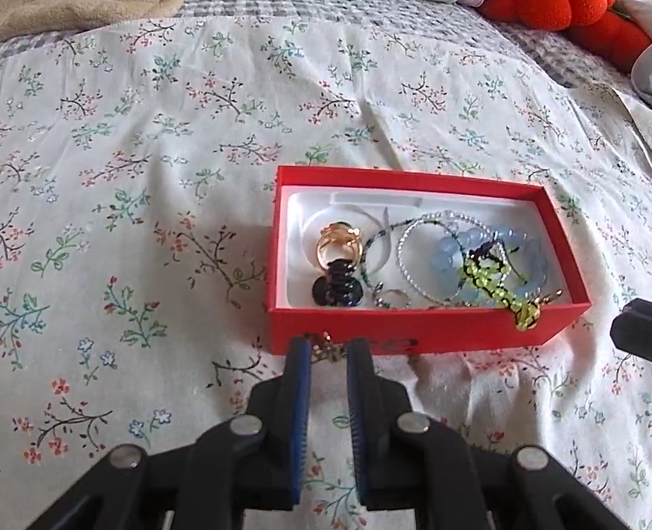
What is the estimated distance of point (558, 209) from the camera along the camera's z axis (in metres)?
0.312

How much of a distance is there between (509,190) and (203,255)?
0.202 metres

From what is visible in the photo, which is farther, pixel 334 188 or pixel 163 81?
pixel 163 81

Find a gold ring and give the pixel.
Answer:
[339,241]

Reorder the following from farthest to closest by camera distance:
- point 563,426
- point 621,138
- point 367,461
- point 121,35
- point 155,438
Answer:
point 621,138 → point 121,35 → point 563,426 → point 155,438 → point 367,461

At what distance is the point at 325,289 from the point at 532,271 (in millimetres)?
126

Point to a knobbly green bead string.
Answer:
[502,291]

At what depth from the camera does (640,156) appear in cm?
41.8

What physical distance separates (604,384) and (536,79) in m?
0.412

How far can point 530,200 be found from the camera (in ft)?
0.786

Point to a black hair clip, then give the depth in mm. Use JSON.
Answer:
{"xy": [338, 286], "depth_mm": 182}

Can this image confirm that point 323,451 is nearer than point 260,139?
Yes

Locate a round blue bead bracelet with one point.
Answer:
(447, 258)

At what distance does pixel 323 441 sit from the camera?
0.609ft

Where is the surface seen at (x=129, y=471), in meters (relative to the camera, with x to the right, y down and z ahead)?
(-0.039, 0.041, 0.062)

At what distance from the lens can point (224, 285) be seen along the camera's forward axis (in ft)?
0.749

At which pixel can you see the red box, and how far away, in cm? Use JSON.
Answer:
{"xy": [429, 329], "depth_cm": 19.0}

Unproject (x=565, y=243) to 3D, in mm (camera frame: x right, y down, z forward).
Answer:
(149, -12, 209)

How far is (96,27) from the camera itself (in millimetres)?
324

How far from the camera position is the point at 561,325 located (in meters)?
0.204

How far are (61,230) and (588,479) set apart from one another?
38.3 cm

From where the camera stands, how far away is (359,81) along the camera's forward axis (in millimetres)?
379

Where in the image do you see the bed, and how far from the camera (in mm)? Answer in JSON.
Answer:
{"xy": [88, 246], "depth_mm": 225}
